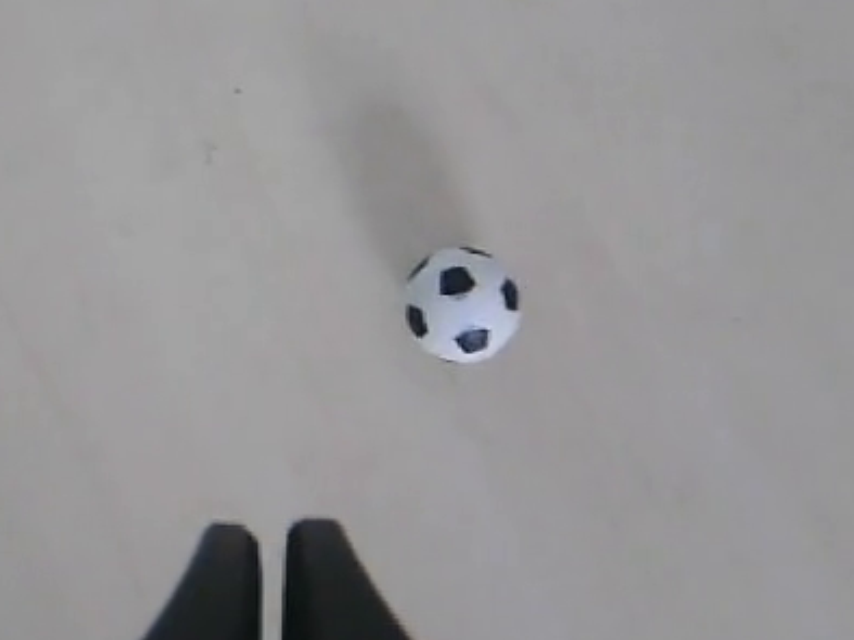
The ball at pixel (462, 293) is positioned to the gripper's right.
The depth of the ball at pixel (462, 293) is 30.8 cm.
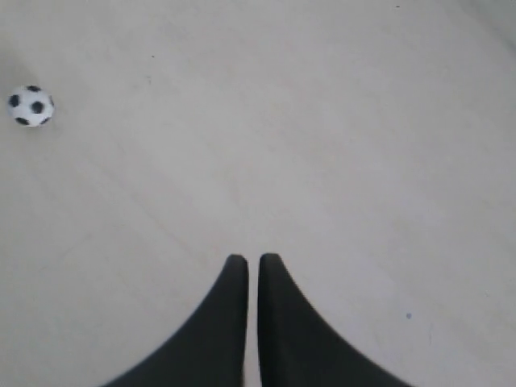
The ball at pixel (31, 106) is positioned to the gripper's left.
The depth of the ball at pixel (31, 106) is 36.7 cm.
